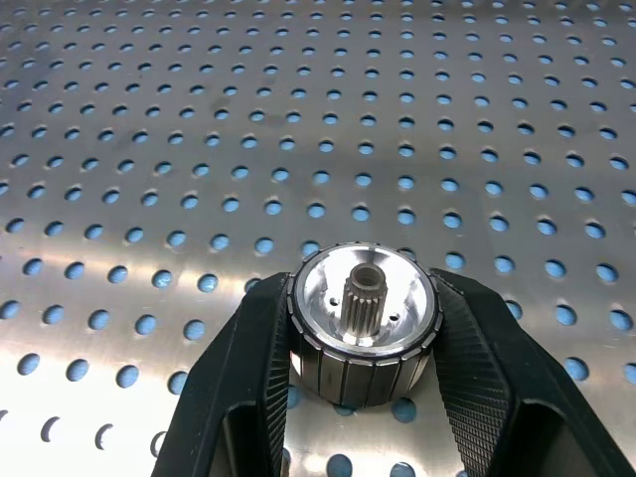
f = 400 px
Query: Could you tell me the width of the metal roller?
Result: 3.3 centimetres
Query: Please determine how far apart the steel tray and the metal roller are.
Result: 12.7 centimetres
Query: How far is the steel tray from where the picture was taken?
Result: 17.9 centimetres
